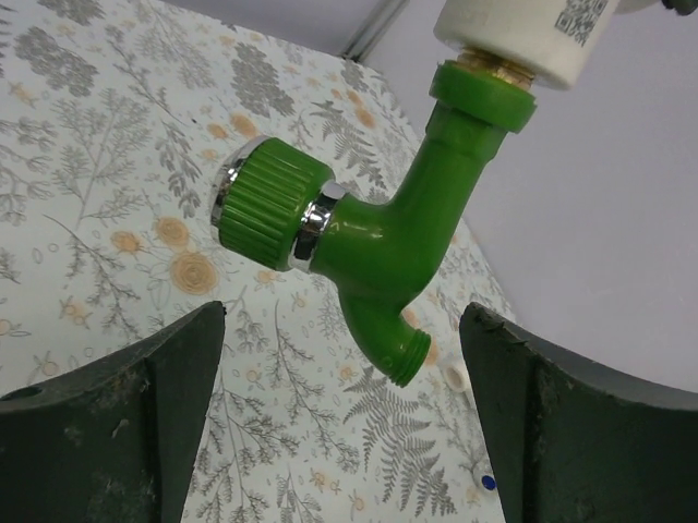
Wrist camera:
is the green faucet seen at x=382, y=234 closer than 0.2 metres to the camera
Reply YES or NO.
YES
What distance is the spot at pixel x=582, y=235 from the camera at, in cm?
58.1
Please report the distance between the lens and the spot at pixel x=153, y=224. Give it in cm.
34.8
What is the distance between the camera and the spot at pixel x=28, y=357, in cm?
25.6
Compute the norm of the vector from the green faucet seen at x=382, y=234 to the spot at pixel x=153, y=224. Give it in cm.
28.4
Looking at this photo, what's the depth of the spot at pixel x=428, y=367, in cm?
47.1
